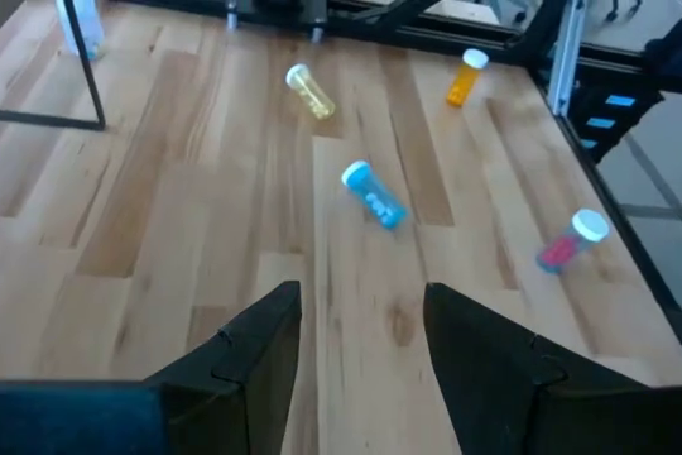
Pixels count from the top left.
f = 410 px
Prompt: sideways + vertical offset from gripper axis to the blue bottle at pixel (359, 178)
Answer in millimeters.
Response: right: 13 mm, then down: 26 mm

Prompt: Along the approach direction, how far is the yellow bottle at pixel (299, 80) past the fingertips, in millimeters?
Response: 371 mm

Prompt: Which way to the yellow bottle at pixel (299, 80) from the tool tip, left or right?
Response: left

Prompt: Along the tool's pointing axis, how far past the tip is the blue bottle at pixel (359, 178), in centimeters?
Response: 26.5 cm

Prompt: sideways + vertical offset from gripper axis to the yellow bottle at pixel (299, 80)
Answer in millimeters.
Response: left: 46 mm, then up: 58 mm

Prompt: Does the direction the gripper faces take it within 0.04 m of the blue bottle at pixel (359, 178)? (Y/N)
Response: Y

